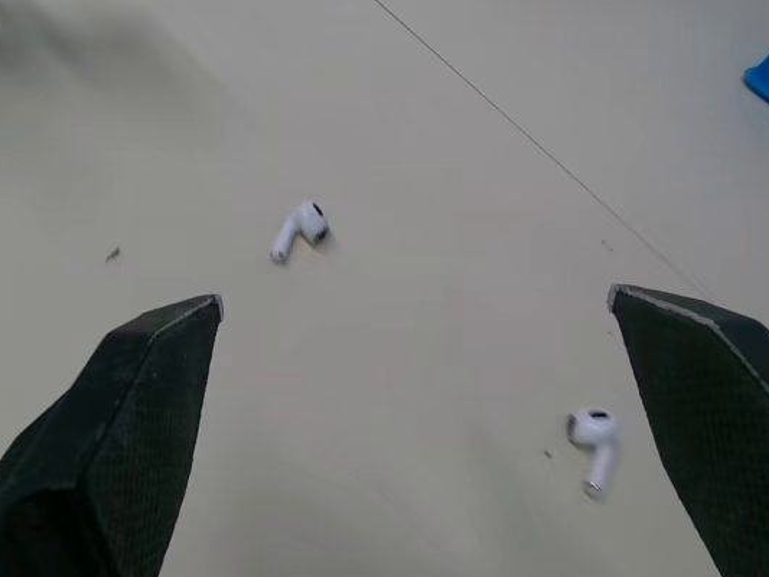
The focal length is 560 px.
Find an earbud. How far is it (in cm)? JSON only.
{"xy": [308, 221], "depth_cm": 23.4}
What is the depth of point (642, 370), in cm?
9.2
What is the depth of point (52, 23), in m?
0.29
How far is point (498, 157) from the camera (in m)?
0.30
